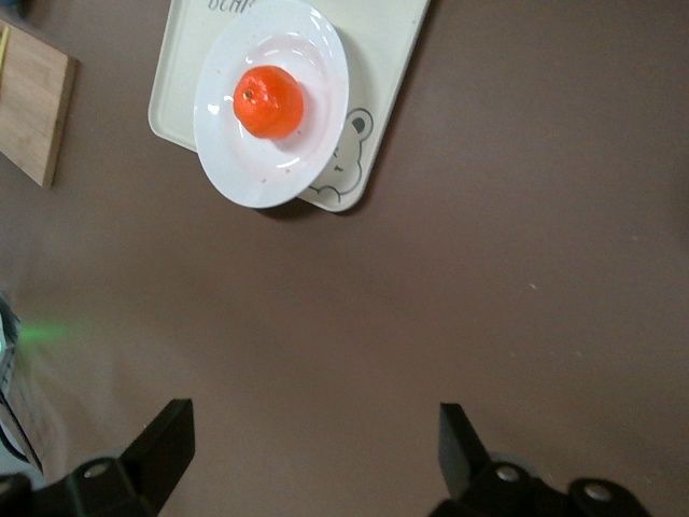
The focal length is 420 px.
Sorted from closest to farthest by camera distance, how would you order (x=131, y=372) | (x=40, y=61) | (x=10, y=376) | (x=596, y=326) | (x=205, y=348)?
(x=596, y=326) → (x=205, y=348) → (x=131, y=372) → (x=40, y=61) → (x=10, y=376)

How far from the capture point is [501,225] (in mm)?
373

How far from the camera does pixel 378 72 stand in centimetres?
42.3

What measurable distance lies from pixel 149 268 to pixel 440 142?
0.473 m

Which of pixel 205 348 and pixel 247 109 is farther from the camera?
pixel 205 348

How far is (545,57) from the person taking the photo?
34.9 centimetres

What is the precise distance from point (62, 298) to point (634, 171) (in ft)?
2.923

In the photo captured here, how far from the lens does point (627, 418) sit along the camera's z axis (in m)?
0.329

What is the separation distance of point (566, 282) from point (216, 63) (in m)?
0.462

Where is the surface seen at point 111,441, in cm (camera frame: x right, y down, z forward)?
(-40.2, 30.8, 70.4)

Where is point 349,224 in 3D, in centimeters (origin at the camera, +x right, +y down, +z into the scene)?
(0.2, -3.9, 45.4)

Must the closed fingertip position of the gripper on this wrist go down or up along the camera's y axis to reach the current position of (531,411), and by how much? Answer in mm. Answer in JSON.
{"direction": "down", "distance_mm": 74}

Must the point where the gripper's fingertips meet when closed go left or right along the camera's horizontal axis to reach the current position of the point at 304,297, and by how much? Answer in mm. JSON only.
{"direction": "left", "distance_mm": 39}

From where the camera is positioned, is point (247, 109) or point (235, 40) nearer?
point (247, 109)

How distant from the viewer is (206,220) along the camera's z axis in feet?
1.850

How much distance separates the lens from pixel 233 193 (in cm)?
49.9

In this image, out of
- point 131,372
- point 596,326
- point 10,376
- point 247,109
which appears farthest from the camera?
point 10,376

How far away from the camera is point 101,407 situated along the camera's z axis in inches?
28.23

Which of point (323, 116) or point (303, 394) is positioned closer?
point (323, 116)

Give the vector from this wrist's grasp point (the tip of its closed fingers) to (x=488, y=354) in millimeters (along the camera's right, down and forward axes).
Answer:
(141, 27, 219)

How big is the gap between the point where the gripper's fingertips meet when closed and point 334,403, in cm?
32.2

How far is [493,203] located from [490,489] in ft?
1.027

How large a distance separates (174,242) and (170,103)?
19.8 cm

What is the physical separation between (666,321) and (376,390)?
0.868 feet

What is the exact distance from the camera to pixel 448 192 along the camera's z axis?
15.62 inches

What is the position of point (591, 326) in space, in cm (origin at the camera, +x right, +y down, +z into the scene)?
(20.1, 5.5, 34.0)

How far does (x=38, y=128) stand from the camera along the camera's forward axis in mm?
766
